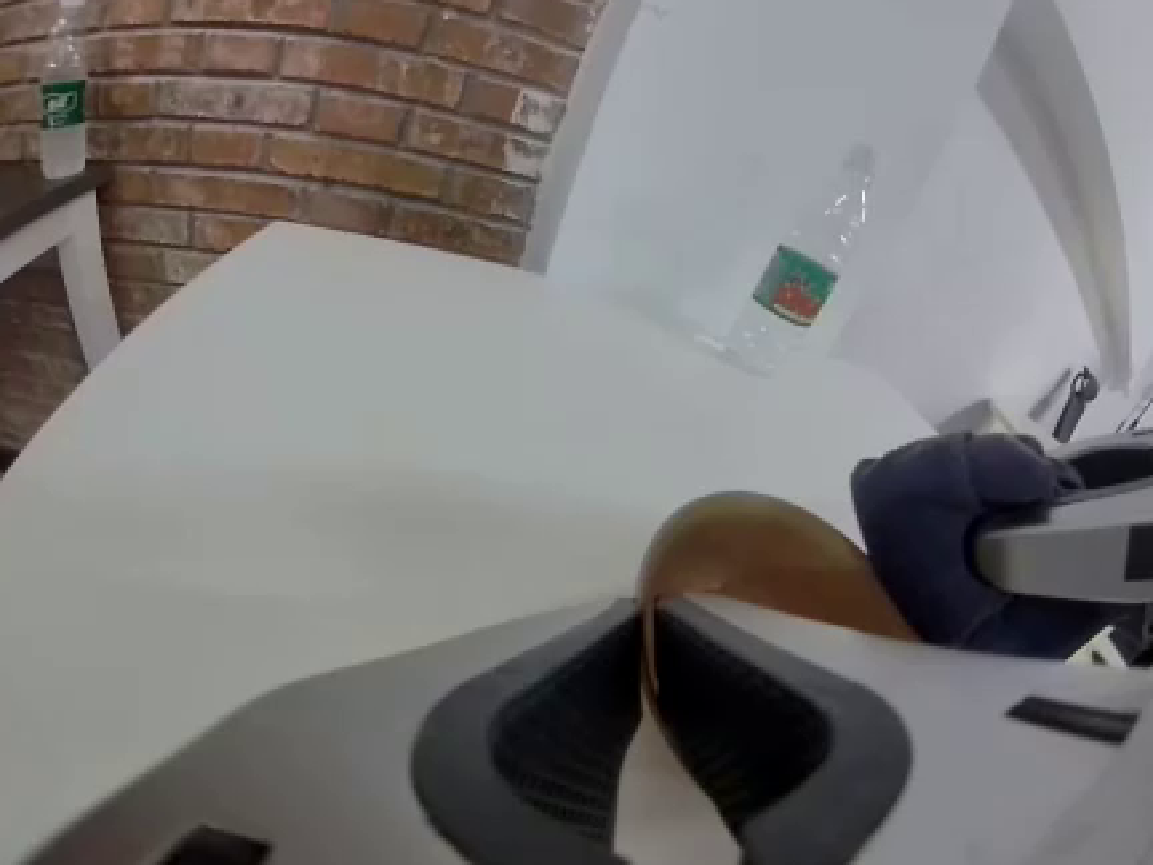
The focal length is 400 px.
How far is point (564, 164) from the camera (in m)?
0.373
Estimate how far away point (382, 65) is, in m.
0.332
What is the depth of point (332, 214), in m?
0.416
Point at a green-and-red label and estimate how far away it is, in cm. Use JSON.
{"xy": [796, 284], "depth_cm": 32.2}
